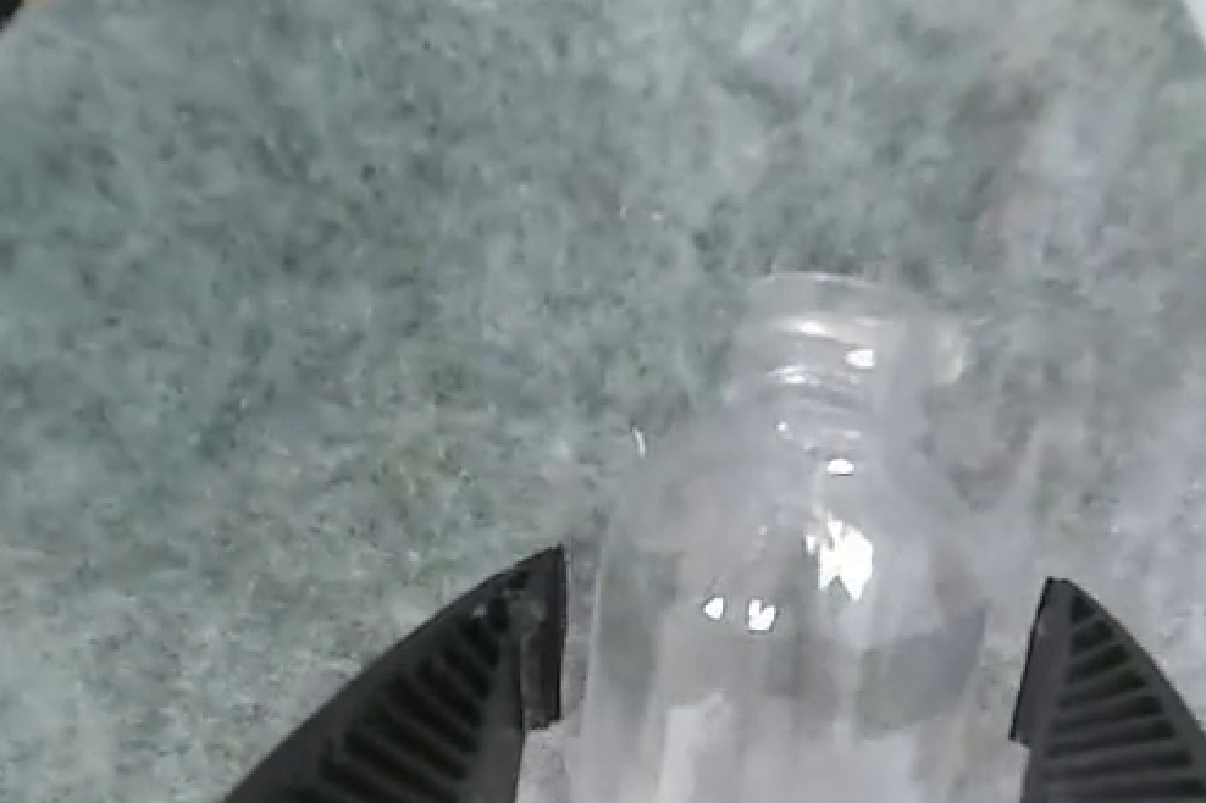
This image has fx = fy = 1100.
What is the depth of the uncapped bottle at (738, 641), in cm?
14.6
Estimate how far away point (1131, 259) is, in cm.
13.3
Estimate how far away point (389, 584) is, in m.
0.14
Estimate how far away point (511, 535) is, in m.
0.14
